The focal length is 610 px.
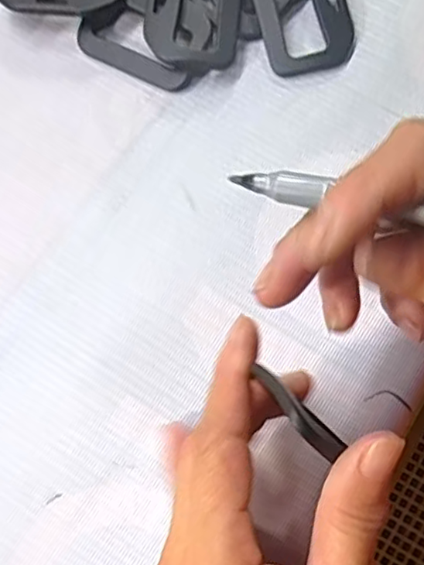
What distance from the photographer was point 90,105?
1.030 feet

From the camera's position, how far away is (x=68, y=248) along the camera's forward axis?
28.3cm

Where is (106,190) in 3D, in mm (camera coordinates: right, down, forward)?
(-46, -38, 294)

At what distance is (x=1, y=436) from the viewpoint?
0.254m

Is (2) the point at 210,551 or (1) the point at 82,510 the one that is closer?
(2) the point at 210,551

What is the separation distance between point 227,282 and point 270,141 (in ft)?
0.233

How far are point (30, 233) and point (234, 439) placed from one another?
15.6cm

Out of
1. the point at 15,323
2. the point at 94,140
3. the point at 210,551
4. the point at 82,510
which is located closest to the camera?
the point at 210,551

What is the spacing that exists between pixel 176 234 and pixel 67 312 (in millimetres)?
58

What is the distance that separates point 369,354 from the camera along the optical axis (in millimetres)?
246

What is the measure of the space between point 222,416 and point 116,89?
0.192 meters

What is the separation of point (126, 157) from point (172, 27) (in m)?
0.062

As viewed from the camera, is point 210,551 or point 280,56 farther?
point 280,56

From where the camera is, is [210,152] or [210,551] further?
[210,152]

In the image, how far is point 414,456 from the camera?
0.380m

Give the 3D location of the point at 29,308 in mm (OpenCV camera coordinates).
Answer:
(-77, 14, 274)

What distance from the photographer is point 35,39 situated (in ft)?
1.086

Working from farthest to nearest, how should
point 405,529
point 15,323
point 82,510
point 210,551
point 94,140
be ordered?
point 405,529
point 94,140
point 15,323
point 82,510
point 210,551

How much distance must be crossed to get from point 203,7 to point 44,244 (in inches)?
5.32

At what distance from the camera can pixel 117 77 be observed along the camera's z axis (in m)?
0.318

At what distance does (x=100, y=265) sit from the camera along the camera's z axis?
27.8 cm

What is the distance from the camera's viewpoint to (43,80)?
12.69 inches

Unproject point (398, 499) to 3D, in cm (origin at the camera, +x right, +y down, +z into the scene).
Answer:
(12.1, 14.1, 37.0)
